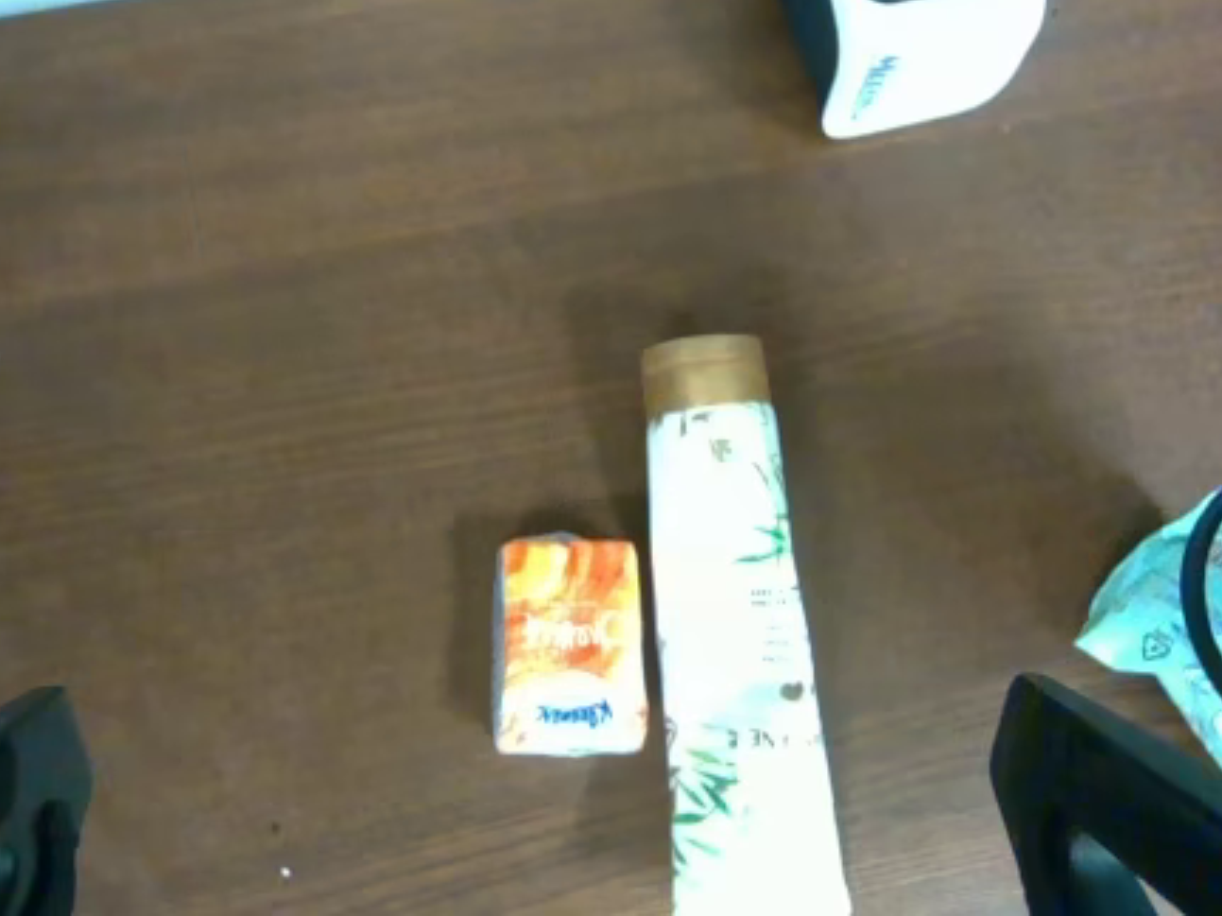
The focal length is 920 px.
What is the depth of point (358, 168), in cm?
41.4
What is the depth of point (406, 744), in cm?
35.2
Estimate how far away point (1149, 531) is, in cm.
37.7
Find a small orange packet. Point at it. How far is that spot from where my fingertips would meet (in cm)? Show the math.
Where the fingertips would meet: pixel (537, 734), depth ≈ 9.5 cm
Small orange packet: pixel (574, 707), depth ≈ 33.3 cm
Ahead = object depth − fingertip depth = 33.3 − 9.5 = 23.8 cm
Right of the fingertips ≈ 1.1 cm
Down from the fingertips ≈ 7.5 cm
Distance = √(ahead² + right² + down²) = √(23.8² + 1.1² + 7.5²) = 25.0 cm
